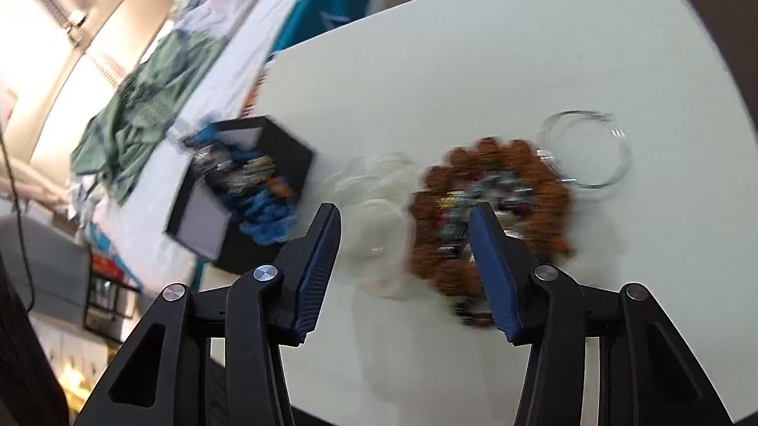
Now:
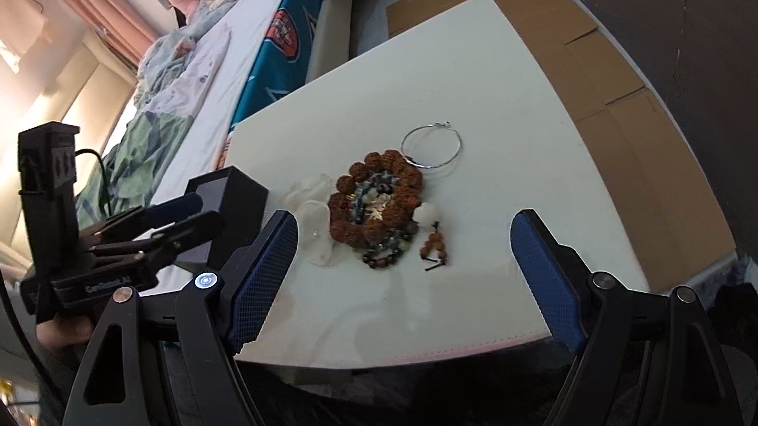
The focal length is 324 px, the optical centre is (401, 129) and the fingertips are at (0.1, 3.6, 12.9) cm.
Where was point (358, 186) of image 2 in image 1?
[459, 187]
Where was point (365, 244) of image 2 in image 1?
[465, 292]
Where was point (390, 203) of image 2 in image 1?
[520, 238]
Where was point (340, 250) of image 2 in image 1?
[417, 285]
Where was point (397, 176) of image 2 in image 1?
[528, 186]
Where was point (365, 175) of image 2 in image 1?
[472, 172]
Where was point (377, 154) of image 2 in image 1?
[495, 141]
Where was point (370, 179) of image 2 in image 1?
[481, 182]
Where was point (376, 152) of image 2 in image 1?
[493, 138]
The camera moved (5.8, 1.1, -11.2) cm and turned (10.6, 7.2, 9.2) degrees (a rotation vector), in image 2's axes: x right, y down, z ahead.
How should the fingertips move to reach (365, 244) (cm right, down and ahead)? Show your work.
Same point in image 1: (465, 292)
Lens distortion: large, but it mostly cancels out here
Without the rotation = (465, 292) rotated by (-10.6, -7.2, -9.2) degrees = (461, 360)
Disparity in y = 360 − 244 = 116 px
Pixels from centre = 360 − 129 = 231 px
Depth = (focal length × move down − pixels from centre × move ahead) / disparity = (324 × 1.1 − 231 × (-11.2)) / 116 = (356.4 − (-2587.2)) / 116 = 2943.6 / 116 = 25.4 cm
Right of the camera ≈ -3.0 cm
Down from the camera ≈ 9.5 cm
From the fingertips = (right, down, depth) − fingertips = (-3.0, 9.5, 25.4) − (0.1, 3.6, 12.9) = (-3.1, 5.9, 12.5) cm
Between the fingers? no
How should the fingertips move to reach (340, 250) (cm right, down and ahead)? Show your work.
Same point in image 1: (417, 285)
Lens distortion: small
Without the rotation = (417, 285) rotated by (-10.6, -7.2, -9.2) degrees = (409, 364)
Disparity in y = 364 − 250 = 114 px
Pixels from centre = 364 − 129 = 235 px
Depth = (focal length × move down − pixels from centre × move ahead) / disparity = (324 × 1.1 − 235 × (-11.2)) / 114 = (356.4 − (-2632)) / 114 = 2988.4 / 114 = 26.2 cm
Right of the camera ≈ -5.3 cm
Down from the camera ≈ 10.5 cm
From the fingertips = (right, down, depth) − fingertips = (-5.3, 10.5, 26.2) − (0.1, 3.6, 12.9) = (-5.4, 6.9, 13.3) cm
Between the fingers? no
